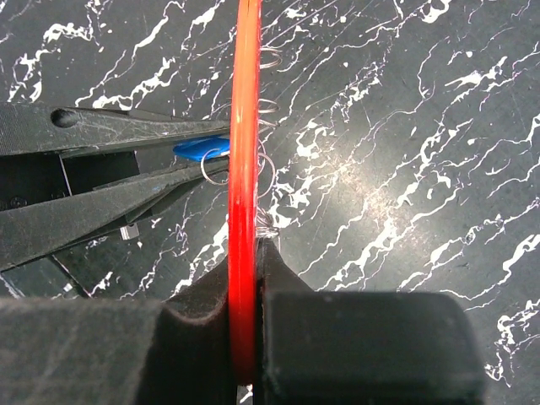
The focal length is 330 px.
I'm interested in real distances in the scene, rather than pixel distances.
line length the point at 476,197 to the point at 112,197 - 35 cm.
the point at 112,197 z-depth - 15 cm.
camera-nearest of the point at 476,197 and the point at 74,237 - The point at 74,237.
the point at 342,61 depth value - 36 cm.
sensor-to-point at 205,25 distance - 38 cm.
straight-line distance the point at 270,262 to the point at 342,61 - 32 cm.
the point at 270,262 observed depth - 11 cm.
